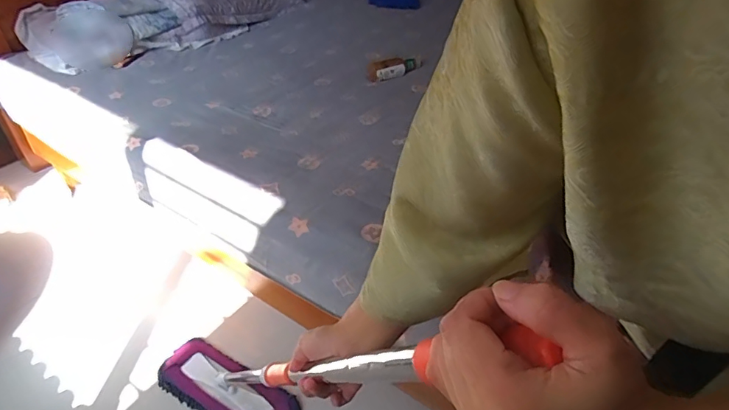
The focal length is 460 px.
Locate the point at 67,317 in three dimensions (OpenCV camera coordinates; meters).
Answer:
(-0.903, 0.341, 1.409)

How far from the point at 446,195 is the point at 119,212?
1.578 metres

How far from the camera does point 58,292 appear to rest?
1488 millimetres

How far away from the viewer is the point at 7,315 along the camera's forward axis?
1.442 metres

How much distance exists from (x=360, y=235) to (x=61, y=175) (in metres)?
1.542

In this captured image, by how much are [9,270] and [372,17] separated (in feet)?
5.718

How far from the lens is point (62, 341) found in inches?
52.43

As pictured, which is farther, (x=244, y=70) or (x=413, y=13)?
(x=413, y=13)

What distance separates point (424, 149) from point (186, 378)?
1139mm

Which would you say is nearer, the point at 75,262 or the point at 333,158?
the point at 333,158

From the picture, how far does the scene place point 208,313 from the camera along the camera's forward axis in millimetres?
1377

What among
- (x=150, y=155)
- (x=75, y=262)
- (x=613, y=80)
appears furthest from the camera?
(x=75, y=262)

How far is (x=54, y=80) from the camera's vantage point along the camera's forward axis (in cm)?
157.0

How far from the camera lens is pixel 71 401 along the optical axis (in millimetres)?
1194

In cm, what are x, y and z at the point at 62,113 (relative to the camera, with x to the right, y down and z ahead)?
(-103.8, -31.5, 159.1)

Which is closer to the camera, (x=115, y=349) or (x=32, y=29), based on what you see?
(x=115, y=349)

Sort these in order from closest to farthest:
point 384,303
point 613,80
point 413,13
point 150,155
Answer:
point 613,80
point 384,303
point 150,155
point 413,13

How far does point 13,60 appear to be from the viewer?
1641 mm

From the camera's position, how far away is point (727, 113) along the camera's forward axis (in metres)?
0.169

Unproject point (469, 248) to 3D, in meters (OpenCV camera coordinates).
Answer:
(0.083, 0.035, 0.366)

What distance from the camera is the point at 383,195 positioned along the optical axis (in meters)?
1.061

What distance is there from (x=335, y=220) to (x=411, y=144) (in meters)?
0.666

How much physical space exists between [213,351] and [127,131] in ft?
2.167
